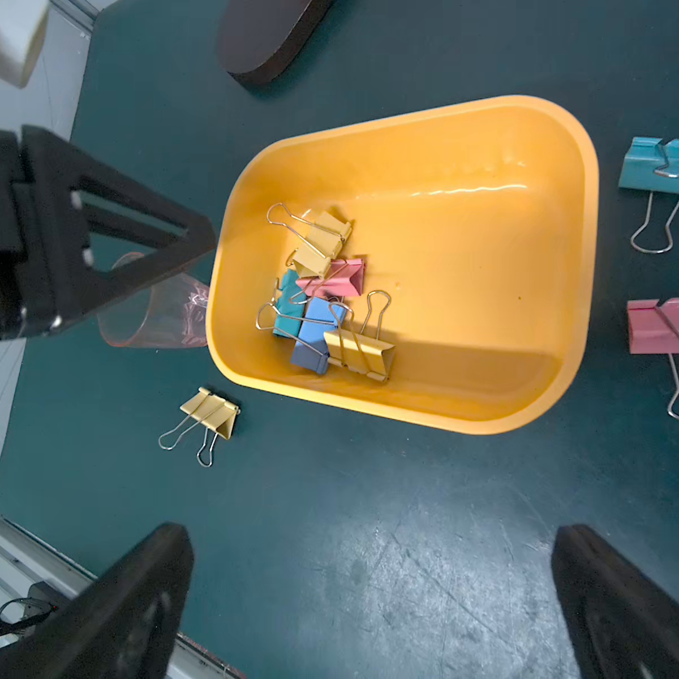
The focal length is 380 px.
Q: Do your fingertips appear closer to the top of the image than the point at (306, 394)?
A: No.
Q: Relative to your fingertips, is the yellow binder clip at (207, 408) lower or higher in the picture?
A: Higher.
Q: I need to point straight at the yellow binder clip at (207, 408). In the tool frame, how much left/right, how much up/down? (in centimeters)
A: 14.4 cm to the left / 12.5 cm down.
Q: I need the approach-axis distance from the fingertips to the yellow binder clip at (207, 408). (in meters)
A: 0.217 m.
